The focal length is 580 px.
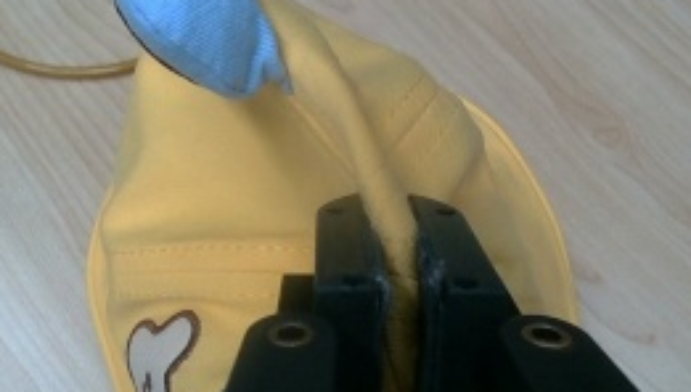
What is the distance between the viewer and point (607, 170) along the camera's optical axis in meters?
0.279

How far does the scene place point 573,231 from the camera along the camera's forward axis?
26.5 centimetres

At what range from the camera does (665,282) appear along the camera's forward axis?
10.29 inches

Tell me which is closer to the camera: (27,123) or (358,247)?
(358,247)

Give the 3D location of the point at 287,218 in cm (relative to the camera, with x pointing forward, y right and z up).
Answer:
(13.4, -1.4, -0.5)

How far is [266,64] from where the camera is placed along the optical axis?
4.38 inches

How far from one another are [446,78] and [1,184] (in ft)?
0.689

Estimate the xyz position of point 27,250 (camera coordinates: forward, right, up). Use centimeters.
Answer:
(23.5, -13.3, -2.3)

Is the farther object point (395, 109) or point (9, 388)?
point (9, 388)

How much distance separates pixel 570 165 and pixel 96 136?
0.220 meters

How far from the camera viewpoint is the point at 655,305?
0.257m

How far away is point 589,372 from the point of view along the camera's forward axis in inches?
2.55

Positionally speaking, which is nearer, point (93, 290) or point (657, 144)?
point (93, 290)

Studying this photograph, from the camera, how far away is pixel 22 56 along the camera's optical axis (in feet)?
0.874

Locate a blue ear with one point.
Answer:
(189, 1)

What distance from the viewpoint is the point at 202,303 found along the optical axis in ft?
0.437
